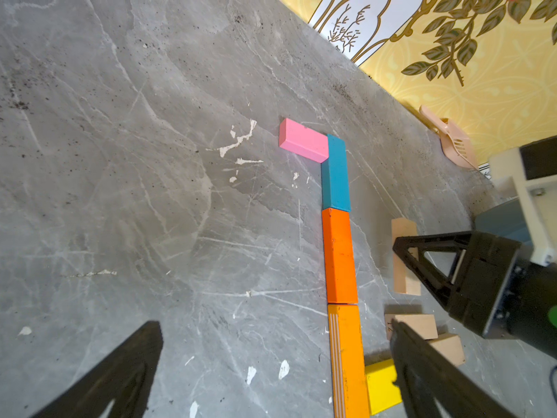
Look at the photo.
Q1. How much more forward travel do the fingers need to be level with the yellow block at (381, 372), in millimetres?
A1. Close to 68 millimetres.

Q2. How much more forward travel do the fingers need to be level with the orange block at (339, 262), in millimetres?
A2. Close to 123 millimetres.

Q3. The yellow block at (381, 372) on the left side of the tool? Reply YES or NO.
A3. NO

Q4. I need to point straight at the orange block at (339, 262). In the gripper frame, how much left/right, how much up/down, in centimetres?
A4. You'd move 7 centimetres to the right and 7 centimetres down.

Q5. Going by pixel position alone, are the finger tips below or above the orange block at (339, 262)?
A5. The finger tips appear below the orange block at (339, 262) in the image.

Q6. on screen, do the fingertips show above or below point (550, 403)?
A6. The fingertips appear above point (550, 403) in the image.

